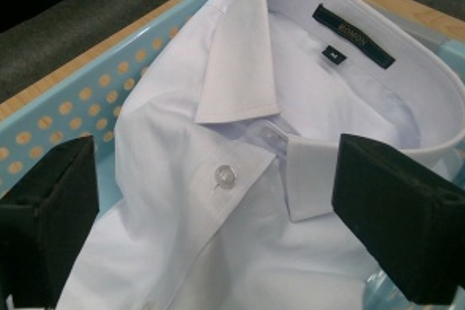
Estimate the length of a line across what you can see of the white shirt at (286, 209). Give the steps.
Real span ≈ 18.0 cm
Edges: (123, 105), (377, 268)
Apparent span = √((377 - 123)² + (268 - 105)²) = 302 px
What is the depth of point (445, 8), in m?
1.263
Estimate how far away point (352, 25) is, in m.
0.217
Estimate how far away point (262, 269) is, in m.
0.177
